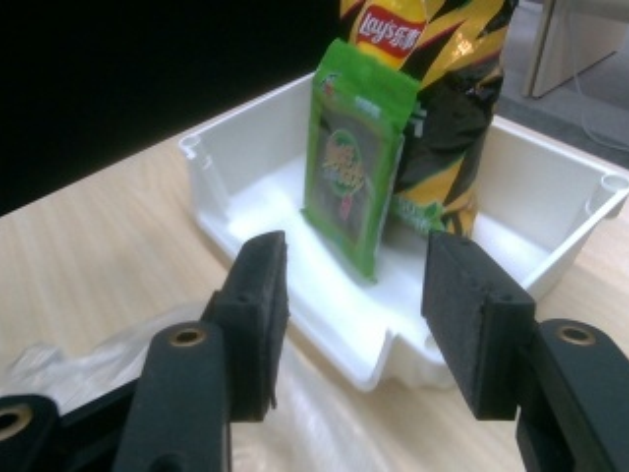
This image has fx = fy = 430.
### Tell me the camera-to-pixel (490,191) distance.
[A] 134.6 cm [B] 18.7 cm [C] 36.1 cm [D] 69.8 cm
C

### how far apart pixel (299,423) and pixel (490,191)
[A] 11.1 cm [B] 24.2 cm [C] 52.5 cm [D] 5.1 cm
B

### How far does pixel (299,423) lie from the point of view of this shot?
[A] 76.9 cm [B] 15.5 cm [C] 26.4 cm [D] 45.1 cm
C

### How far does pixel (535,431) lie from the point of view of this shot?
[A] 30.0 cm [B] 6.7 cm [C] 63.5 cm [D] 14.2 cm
B

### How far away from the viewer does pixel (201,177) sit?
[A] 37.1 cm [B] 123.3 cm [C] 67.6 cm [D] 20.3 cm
A

